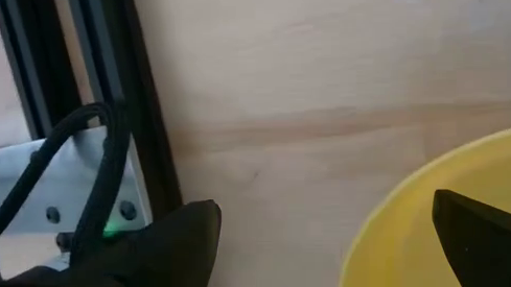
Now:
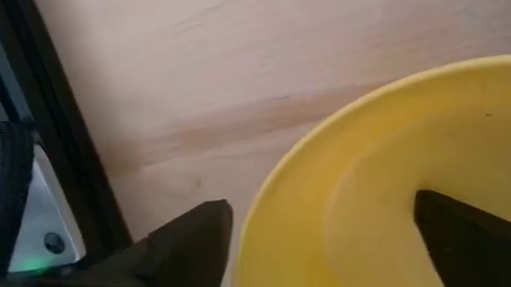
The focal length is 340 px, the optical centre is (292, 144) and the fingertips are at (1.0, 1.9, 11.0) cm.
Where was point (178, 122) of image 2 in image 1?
[244, 118]
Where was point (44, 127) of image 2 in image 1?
[132, 109]
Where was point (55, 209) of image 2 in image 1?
[134, 181]
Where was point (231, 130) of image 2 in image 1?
[293, 131]
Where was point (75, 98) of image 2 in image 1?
[155, 86]
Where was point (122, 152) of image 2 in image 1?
[189, 138]
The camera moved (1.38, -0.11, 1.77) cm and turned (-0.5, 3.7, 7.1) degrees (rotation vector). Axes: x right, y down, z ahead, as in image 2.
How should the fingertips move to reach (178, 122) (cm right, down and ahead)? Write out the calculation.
Same point in image 1: (244, 118)
Lens distortion: small
With the camera's turn undone = (244, 118) rotated by (0.5, -3.7, -7.1) degrees = (218, 122)
Disparity in x = 218 - 178 = 40 px
Pixels from centre = 218 - 292 = -74 px
Depth = (focal length · move right - pixels from centre · move ahead) / disparity = (340 · 1.38 - (-74) · 1.77) / 40 = (469.2 - (-130.98)) / 40 = 600.18 / 40 = 15.0 cm
Right of the camera = (x - centre x) · depth / focal length = (178 - 292) · 15.0 / 340 = -5.0 cm
Down from the camera = (y - centre y) · depth / focal length = (122 - 144) · 15.0 / 340 = -1.0 cm
From the fingertips = (right, down, depth) - fingertips = (-5.0, -1.0, 15.0) - (1.0, 1.9, 11.0) = (-6.0, -2.9, 4.0) cm
Between the fingers? no
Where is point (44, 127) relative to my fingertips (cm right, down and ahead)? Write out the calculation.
Same point in image 1: (132, 109)
Lens distortion: small
With the camera's turn undone = (132, 109) rotated by (0.5, -3.7, -7.1) degrees = (101, 127)
Disparity in x = 101 - 44 = 57 px
Pixels from centre = 101 - 292 = -191 px
Depth = (focal length · move right - pixels from centre · move ahead) / disparity = (340 · 1.38 - (-191) · 1.77) / 57 = (469.2 - (-338.07)) / 57 = 807.27 / 57 = 14.2 cm
Right of the camera = (x - centre x) · depth / focal length = (44 - 292) · 14.2 / 340 = -10.4 cm
Down from the camera = (y - centre y) · depth / focal length = (127 - 144) · 14.2 / 340 = -0.7 cm
From the fingertips = (right, down, depth) - fingertips = (-10.4, -0.7, 14.2) - (1.0, 1.9, 11.0) = (-11.4, -2.6, 3.2) cm
Between the fingers? no
